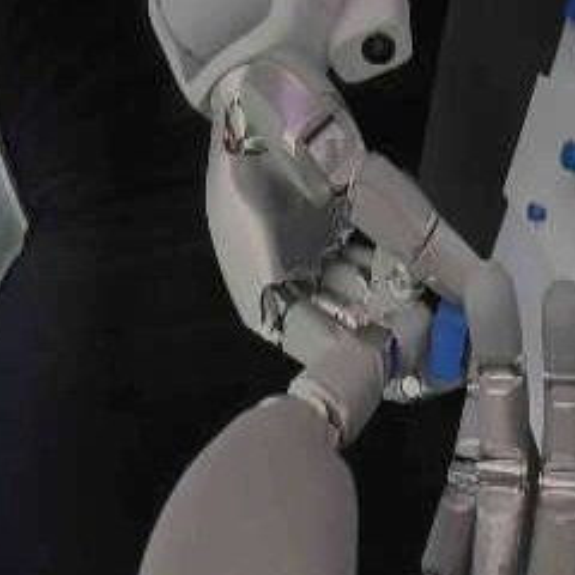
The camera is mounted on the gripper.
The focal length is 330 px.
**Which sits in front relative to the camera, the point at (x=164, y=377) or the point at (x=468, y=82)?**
The point at (x=468, y=82).

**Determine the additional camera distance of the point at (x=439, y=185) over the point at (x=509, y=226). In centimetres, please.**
Around 25.6 cm.

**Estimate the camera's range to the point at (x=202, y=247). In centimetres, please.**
Around 111.7 cm.

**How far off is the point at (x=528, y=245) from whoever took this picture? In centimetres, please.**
Around 25.7 cm.

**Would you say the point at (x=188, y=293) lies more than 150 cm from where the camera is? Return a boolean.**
False

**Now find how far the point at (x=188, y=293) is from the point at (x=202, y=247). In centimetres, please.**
Around 16.6 cm.

